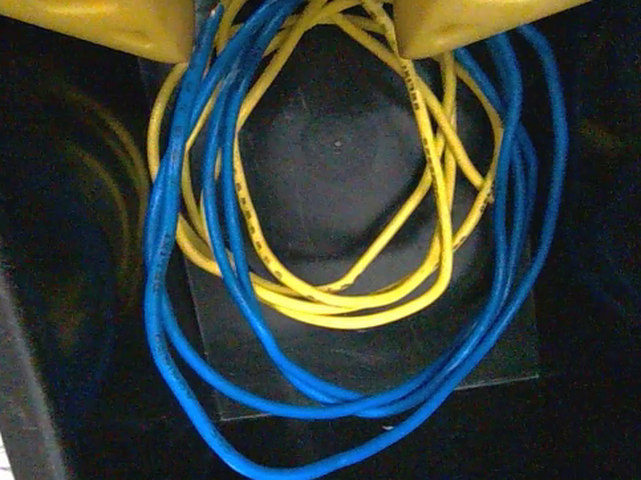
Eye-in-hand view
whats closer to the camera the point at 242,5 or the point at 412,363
The closer one is the point at 242,5.
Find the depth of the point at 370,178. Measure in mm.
Somewhere near 142 mm.
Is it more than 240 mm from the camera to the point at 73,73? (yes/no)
No.
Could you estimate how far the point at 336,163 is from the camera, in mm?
141 mm.
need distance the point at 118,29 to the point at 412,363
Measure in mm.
approx 121 mm
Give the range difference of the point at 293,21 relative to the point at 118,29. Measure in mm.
Something like 51 mm.
